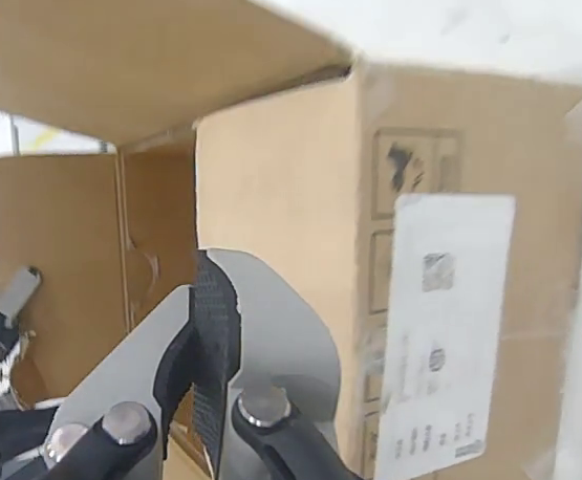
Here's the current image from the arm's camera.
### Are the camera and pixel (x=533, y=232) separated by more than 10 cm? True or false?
True

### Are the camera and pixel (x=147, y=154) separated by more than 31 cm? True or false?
True

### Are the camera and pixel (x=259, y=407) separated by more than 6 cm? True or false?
True

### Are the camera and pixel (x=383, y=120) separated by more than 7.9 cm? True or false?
True

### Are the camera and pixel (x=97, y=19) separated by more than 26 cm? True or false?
False

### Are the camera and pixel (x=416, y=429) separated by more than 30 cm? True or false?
False

